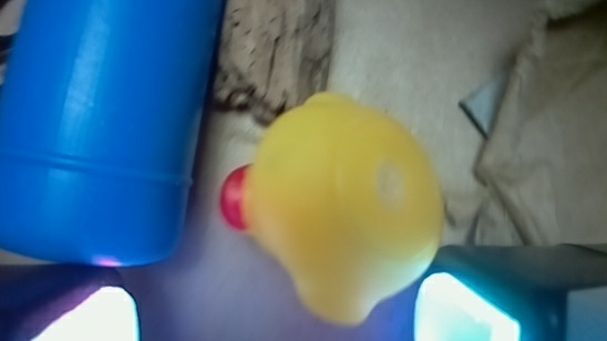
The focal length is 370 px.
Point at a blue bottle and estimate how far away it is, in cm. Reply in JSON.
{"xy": [83, 183], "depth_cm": 5.2}
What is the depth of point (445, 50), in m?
0.072
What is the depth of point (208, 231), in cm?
7.3
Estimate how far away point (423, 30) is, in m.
0.073
